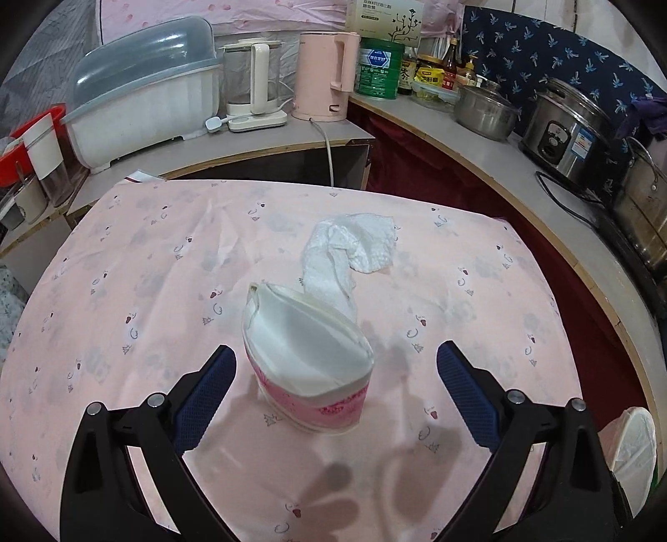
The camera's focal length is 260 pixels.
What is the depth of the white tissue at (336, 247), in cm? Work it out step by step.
Physical span ≈ 6.6 cm
Edges: (312, 233), (374, 271)
Span in pixels = √((374 - 312)² + (271 - 233)²) = 73 px
Depth = focal length × physical span / span in pixels = 260 × 6.6 / 73 = 23.5 cm
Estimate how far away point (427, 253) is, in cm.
24.6
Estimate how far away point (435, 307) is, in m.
0.205
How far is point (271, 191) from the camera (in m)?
0.295
